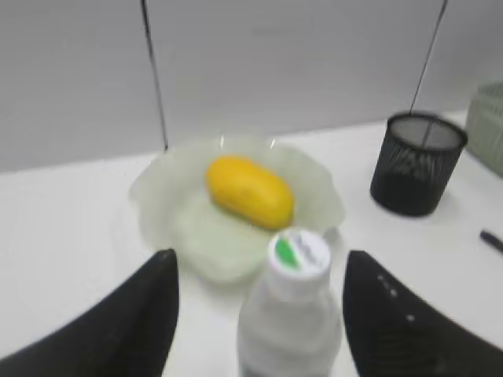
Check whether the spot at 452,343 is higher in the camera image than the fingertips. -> No
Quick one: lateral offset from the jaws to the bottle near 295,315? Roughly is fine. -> 0.02 metres right
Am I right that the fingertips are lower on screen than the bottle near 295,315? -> No
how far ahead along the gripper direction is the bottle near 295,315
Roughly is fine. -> About 0.05 metres
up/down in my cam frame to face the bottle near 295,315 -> Down
